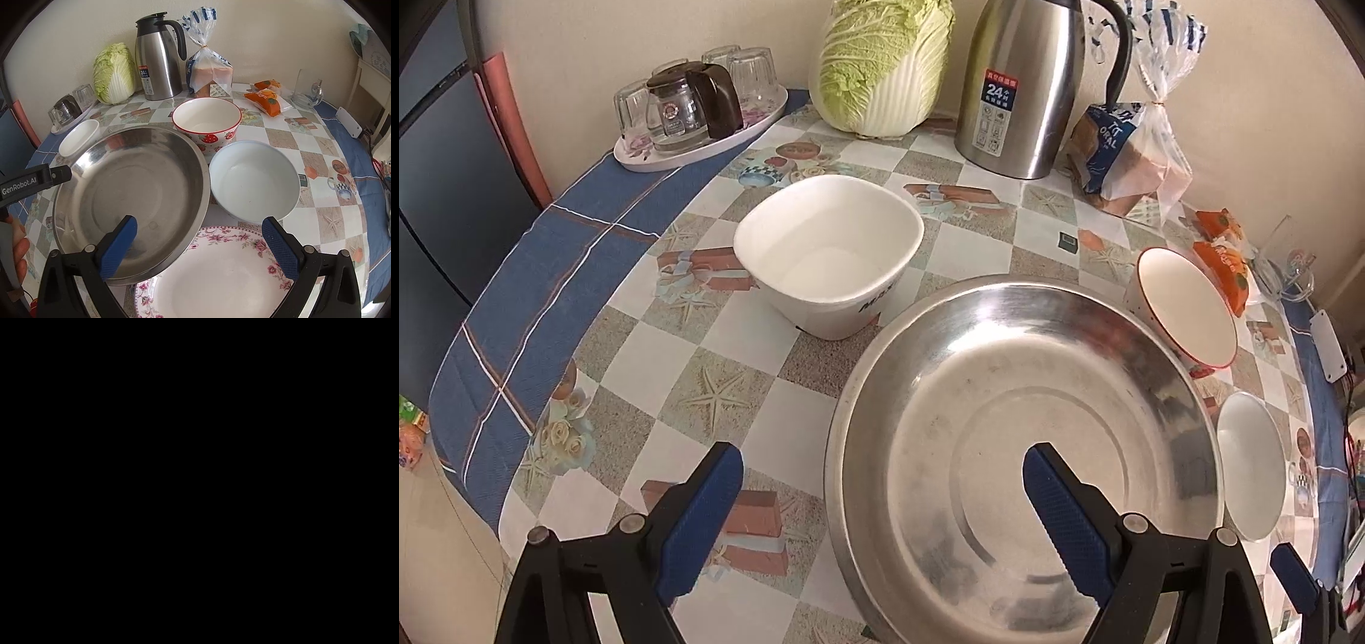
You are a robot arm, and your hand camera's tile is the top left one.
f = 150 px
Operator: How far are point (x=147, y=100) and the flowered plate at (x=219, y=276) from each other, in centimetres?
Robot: 48.1
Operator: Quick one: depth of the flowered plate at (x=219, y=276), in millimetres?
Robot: 142
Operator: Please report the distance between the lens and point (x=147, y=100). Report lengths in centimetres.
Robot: 41.7
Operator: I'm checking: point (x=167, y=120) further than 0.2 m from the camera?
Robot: yes
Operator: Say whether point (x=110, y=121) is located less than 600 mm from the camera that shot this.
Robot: yes
